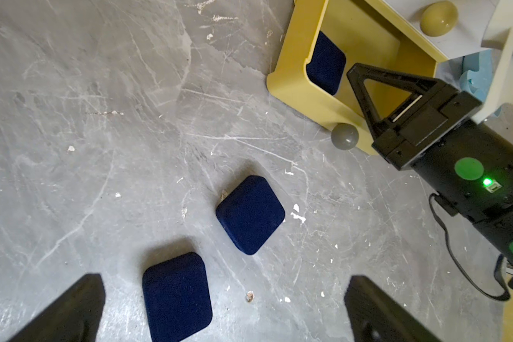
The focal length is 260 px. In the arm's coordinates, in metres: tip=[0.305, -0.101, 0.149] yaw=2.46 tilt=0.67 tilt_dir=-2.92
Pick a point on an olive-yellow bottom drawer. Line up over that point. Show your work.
Olive-yellow bottom drawer: at (288, 88)
Where the gripper would land: (146, 211)
Error right in the picture ≈ 0.134 m
Error up in the picture ≈ 0.111 m
Picture right, in the arm's axes = (cos(yaw), sin(yaw)) = (cos(2.46), sin(2.46)) = (-0.777, 0.630)
Picture up, in the arm's axes = (-sin(yaw), cos(yaw)) = (-0.630, -0.777)
Move = error right × picture right + error up × picture up = 0.134 × (-0.777, 0.630) + 0.111 × (-0.630, -0.777) = (-0.174, -0.002) m
Goal = tip + move = (0.305, -0.101) + (-0.174, -0.002) = (0.131, -0.103) m
Length of the move = √((-0.174)² + (-0.002)²) = 0.174 m
Already lined up (within 0.02 m)? 0.174 ≥ 0.02, so no
